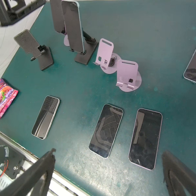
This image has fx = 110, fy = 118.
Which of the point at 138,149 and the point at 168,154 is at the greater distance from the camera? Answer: It's the point at 138,149.
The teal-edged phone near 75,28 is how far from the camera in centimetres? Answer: I'd say 37.6 cm.
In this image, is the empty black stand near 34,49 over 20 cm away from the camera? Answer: yes
